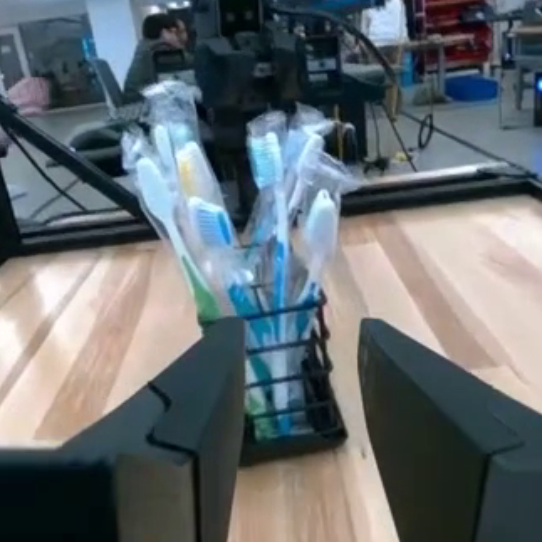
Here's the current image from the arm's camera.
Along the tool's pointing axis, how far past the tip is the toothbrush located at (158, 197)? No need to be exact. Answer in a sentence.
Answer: In the gripper's forward direction, the gap from the tips to the toothbrush located at (158, 197) measures 168 mm.
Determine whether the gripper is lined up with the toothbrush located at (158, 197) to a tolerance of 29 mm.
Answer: no
